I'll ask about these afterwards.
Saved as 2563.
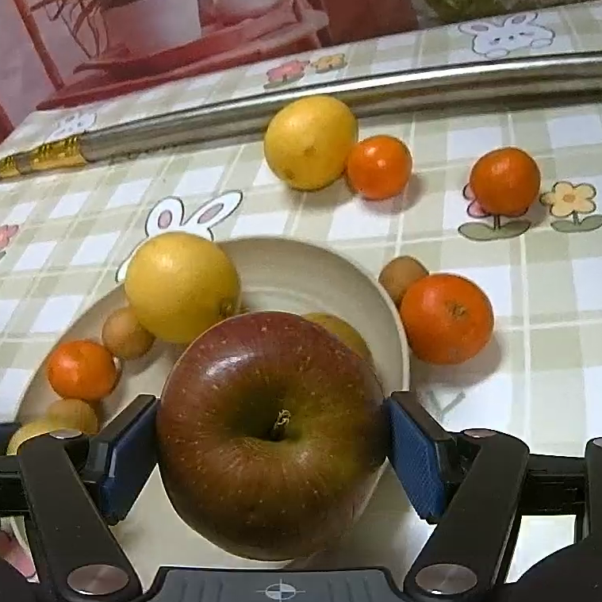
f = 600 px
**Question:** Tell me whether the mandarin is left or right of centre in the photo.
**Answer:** right

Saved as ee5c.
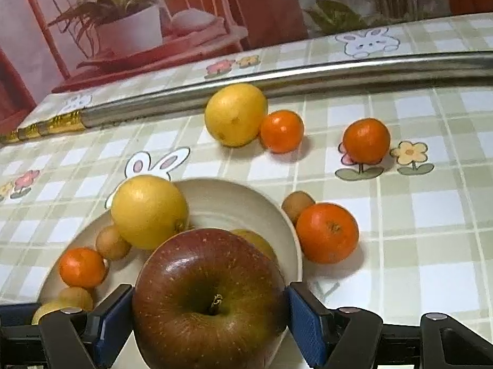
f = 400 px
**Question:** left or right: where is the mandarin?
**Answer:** right

